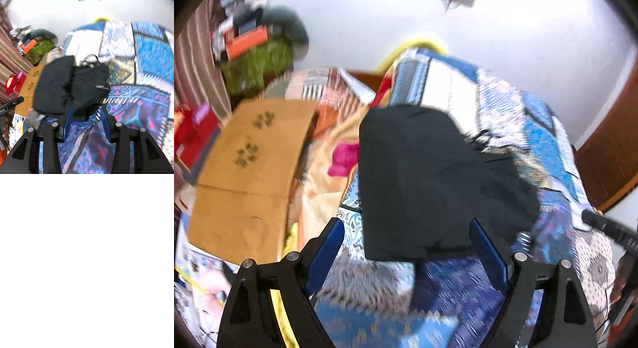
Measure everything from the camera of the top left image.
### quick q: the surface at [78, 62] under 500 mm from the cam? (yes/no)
yes

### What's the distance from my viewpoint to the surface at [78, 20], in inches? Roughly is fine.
37

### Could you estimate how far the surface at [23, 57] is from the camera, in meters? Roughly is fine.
1.21

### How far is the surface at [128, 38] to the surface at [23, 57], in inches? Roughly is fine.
68

